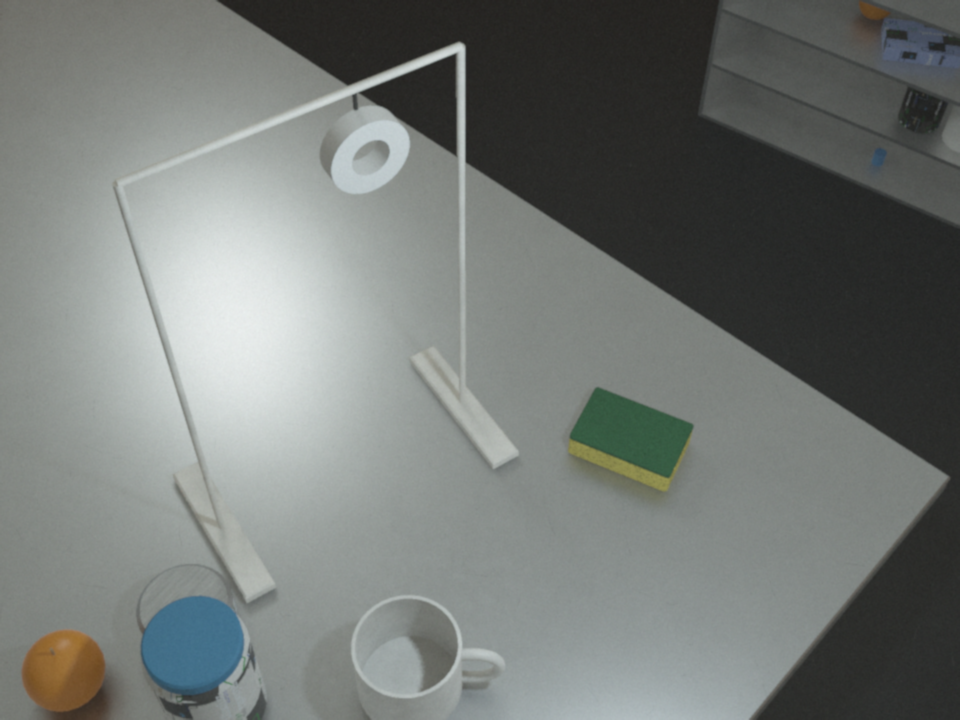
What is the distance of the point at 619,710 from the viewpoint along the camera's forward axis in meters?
1.071

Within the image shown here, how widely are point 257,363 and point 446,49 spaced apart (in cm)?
50.8

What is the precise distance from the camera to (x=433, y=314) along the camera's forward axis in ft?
4.421

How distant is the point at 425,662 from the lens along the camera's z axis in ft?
3.586

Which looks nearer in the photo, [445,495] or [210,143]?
[210,143]

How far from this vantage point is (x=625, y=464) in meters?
1.203

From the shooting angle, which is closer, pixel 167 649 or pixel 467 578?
pixel 167 649

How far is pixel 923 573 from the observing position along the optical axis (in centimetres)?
193.3

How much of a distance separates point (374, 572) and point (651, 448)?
29.3cm

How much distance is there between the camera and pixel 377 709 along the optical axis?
1033 mm

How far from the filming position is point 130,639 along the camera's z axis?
1.109 metres

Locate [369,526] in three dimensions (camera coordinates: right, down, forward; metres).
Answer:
(-0.106, 0.160, 1.183)

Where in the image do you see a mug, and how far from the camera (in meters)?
(413, 660), 1.094 meters

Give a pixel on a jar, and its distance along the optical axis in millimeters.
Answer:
[202, 662], 957 millimeters

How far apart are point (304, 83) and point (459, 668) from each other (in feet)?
2.798

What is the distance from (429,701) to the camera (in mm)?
1013

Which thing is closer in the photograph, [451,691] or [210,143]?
[210,143]

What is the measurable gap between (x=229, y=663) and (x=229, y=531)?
0.735 feet

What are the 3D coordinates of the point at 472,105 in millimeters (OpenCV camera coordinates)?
(-16, -538, 2610)
